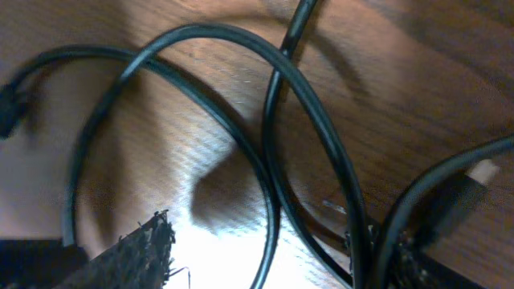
[request] Q: how far are the fingertips from the small black plug at (13, 107)? Measure in inches.
[reply] ~5 in
